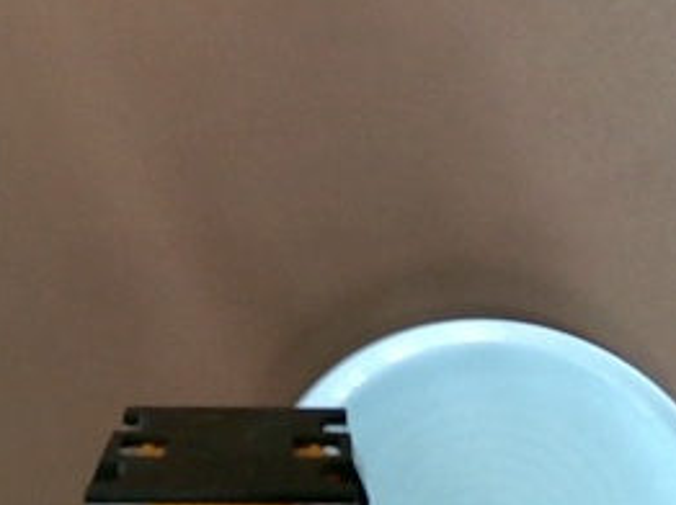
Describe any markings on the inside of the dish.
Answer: It has faint, curved concentric rings.
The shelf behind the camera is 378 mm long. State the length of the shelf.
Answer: The shelf is 378 mm long.
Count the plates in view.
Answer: There is one plate in view.
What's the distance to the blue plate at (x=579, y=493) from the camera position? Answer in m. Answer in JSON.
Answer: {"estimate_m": 0.382}
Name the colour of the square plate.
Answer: The plate is round, and pale blue.
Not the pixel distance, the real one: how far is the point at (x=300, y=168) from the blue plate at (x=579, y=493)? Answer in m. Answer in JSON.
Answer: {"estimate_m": 0.165}
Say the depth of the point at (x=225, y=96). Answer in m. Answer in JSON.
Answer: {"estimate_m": 0.404}
